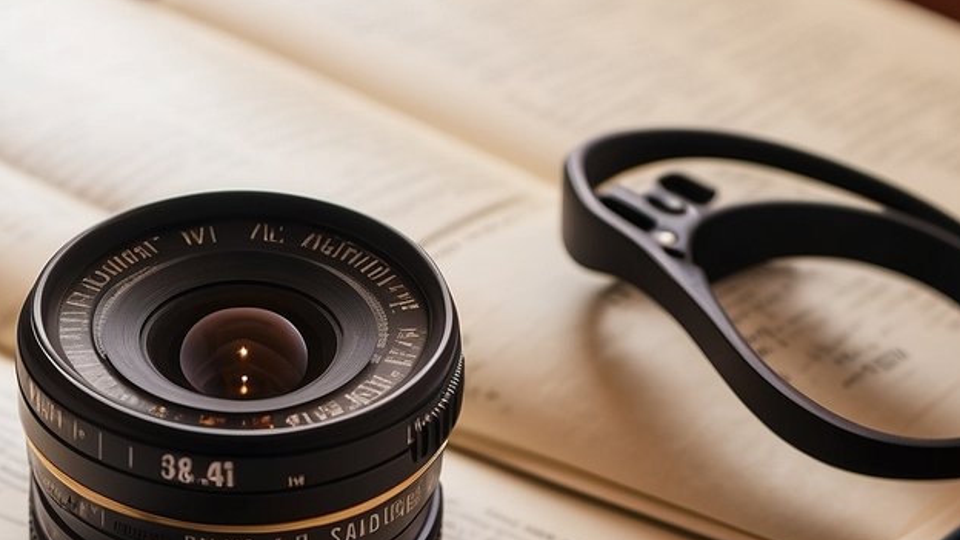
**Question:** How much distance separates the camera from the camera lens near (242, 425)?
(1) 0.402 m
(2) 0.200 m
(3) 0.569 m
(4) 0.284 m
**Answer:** (1) 0.402 m

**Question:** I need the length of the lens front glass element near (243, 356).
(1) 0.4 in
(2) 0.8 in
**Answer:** (2) 0.8 in

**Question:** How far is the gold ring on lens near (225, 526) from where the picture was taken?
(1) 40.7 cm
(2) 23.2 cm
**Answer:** (1) 40.7 cm

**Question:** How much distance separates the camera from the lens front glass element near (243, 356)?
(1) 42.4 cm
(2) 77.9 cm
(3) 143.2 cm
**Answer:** (1) 42.4 cm

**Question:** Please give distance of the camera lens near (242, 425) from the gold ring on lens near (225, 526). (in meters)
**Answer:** 0.016 m.

